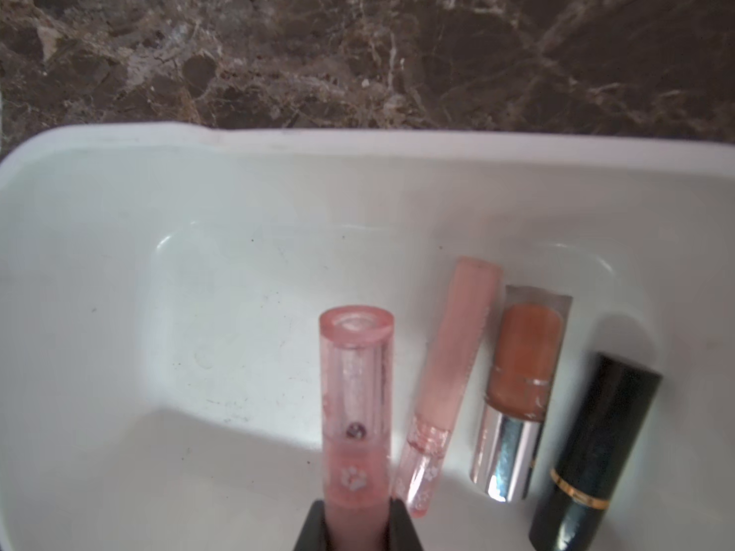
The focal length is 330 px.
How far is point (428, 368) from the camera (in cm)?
13.6
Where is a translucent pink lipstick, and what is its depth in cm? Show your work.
Pixel: (352, 485)
Edge pixels: (323, 450), (389, 450)
Apparent span = 389 - 323 = 66 px
True span ≈ 1.5 cm
Depth = focal length × true span / apparent span = 330 × 1.5 / 66 = 7.5 cm
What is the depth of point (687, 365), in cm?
11.0
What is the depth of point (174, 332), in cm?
16.9
